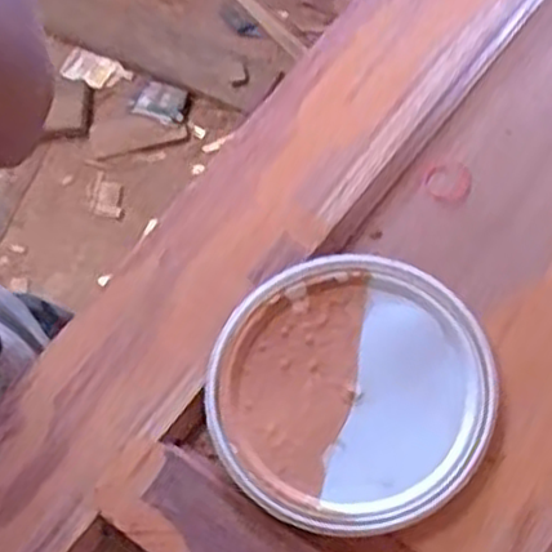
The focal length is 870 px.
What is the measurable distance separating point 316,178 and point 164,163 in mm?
1146

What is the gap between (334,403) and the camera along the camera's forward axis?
0.55 metres

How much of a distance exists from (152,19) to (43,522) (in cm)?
151.6

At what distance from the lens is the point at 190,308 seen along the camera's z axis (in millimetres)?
604

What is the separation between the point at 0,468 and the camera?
22.31 inches

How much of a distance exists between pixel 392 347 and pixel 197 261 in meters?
0.15

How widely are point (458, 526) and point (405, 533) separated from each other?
0.03m

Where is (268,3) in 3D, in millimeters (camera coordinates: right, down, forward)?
(-9, -541, 1858)

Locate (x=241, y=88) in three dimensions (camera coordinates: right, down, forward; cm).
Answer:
(-6.2, -35.5, 175.8)

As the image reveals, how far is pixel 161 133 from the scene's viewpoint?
1754 millimetres

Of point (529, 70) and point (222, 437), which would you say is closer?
point (222, 437)

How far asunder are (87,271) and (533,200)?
115.6cm

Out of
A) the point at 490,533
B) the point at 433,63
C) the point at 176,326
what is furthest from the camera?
the point at 433,63

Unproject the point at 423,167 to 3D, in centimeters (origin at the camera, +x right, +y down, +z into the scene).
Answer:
(10.6, -7.7, 63.3)

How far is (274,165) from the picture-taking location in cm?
63.3

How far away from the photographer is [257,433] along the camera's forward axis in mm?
544

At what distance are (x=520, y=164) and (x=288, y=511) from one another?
29.7 centimetres

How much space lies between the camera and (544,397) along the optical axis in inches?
21.80

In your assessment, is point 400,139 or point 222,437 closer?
point 222,437

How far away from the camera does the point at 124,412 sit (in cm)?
57.4

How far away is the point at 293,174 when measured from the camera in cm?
62.5

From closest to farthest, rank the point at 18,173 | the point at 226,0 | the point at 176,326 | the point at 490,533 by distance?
the point at 490,533
the point at 176,326
the point at 18,173
the point at 226,0
